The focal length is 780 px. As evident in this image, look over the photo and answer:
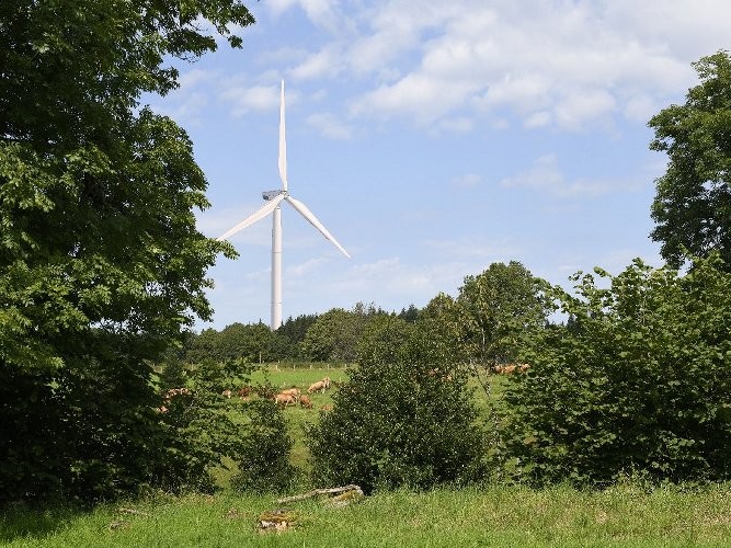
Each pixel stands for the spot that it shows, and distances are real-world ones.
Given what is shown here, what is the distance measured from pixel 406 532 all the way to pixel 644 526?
3688 millimetres

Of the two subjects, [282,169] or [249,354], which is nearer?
[249,354]

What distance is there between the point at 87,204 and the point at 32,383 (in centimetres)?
451

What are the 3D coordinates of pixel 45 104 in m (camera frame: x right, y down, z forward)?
(-5.79, -3.07, 14.04)

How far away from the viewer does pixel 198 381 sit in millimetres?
19879

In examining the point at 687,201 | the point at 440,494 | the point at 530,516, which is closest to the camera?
the point at 530,516

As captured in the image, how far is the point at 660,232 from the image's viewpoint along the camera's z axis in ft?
108

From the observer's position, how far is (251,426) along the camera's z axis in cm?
2364

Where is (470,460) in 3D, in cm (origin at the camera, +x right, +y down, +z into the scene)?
(266, 473, 1977)

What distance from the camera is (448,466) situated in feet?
64.3

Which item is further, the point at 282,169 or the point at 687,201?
the point at 282,169

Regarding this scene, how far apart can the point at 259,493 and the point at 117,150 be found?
30.1 ft

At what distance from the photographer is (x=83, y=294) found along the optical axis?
1364 centimetres

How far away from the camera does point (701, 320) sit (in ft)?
55.4

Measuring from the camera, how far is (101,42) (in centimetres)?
1421

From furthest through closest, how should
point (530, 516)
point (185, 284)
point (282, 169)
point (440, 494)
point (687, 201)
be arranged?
1. point (282, 169)
2. point (687, 201)
3. point (185, 284)
4. point (440, 494)
5. point (530, 516)

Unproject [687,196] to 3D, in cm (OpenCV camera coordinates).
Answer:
(1309, -314, 3186)

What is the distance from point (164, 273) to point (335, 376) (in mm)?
48737

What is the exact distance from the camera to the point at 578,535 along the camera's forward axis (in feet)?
38.4

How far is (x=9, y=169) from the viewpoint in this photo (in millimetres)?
12475

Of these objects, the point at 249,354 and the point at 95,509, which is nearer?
the point at 95,509

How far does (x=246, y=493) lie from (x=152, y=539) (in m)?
6.22

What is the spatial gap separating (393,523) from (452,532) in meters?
1.21
